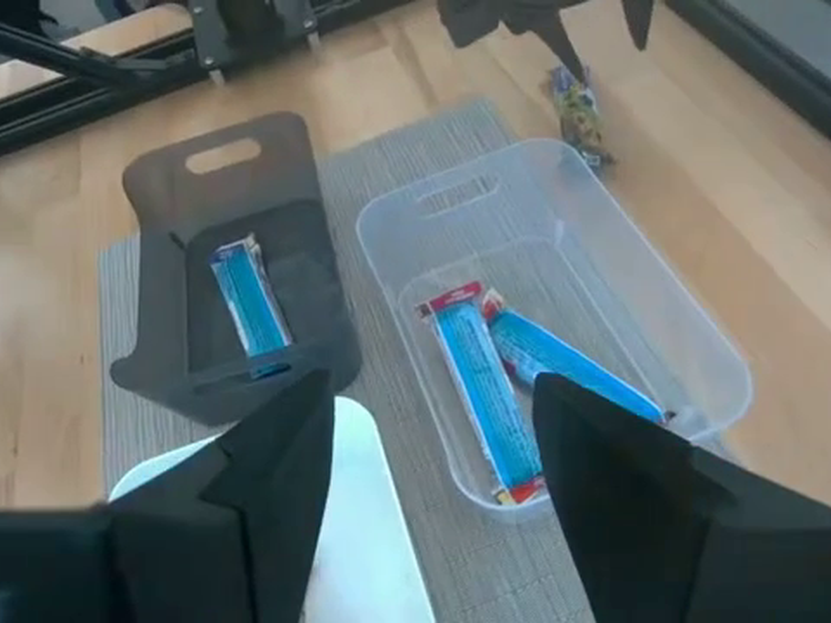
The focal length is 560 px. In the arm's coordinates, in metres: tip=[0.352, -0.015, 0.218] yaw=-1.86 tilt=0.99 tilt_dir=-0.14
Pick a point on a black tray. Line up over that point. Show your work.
Black tray: pixel (198, 338)
Spot straight below the gripper: (501, 592)
Gap right in the picture ≈ -0.198 m
Gap up in the picture ≈ 0.174 m
Picture right, in the arm's axes = (cos(yaw), sin(yaw)) = (cos(-1.86), sin(-1.86)) = (-0.285, -0.958)
Picture up, in the arm's axes = (-sin(yaw), cos(yaw)) = (0.958, -0.285)
Move = gap right × picture right + gap up × picture up = -0.198 × (-0.285, -0.958) + 0.174 × (0.958, -0.285) = (0.223, 0.140) m
Goal = tip + move = (0.352, -0.015) + (0.223, 0.140) = (0.575, 0.125) m
Length of the move = √(0.223² + 0.140²) = 0.263 m
Lined up to begin with (within 0.02 m)? 0.263 ≥ 0.02, so no
